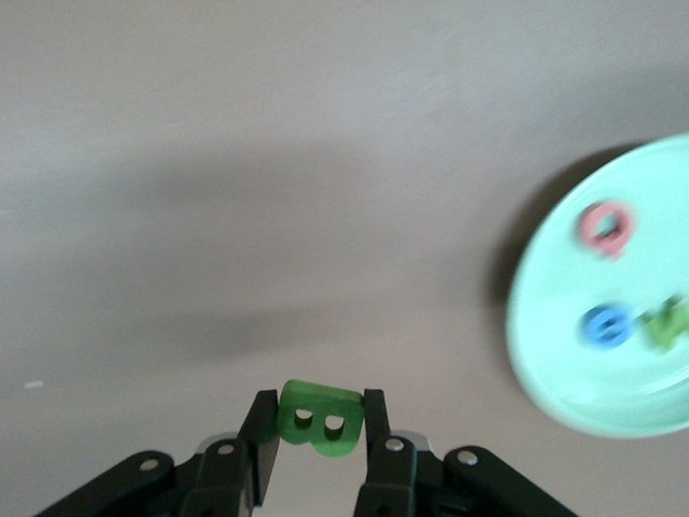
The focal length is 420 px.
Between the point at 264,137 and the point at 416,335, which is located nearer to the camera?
the point at 264,137

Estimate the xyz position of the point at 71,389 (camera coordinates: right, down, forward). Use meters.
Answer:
(-0.187, 0.088, 0.280)

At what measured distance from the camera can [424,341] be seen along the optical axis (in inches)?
11.20

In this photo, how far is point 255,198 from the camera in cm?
25.1

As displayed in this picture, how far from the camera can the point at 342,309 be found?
27.4 centimetres

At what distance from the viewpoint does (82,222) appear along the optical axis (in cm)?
25.0

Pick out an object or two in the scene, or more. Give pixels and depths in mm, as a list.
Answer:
- blue letter (604, 325): 279 mm
- green letter (666, 323): 282 mm
- mint green plate (560, 400): 279 mm
- pink-red letter (605, 228): 265 mm

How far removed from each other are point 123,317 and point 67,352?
4.7 centimetres

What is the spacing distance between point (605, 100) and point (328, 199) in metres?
0.176

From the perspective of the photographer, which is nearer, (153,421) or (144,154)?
(144,154)

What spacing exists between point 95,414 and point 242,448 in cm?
23.0

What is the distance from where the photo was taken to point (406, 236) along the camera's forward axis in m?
0.264

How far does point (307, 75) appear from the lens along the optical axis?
0.768 ft

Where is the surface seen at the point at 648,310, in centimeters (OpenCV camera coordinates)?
(20.7, 3.5, 28.3)

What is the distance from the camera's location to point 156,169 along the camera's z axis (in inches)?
9.58

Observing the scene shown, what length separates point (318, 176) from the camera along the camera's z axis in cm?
25.0

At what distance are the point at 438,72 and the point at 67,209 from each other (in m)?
0.233

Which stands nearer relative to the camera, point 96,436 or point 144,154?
point 144,154
